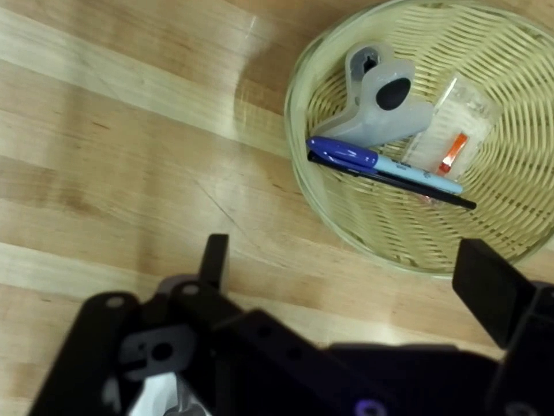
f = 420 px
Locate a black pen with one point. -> x=438, y=195
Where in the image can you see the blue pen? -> x=388, y=166
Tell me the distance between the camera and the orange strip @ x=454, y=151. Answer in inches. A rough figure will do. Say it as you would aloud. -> Thirteen inches
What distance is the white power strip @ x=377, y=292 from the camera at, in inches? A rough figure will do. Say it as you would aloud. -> No white power strip in view
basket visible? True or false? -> True
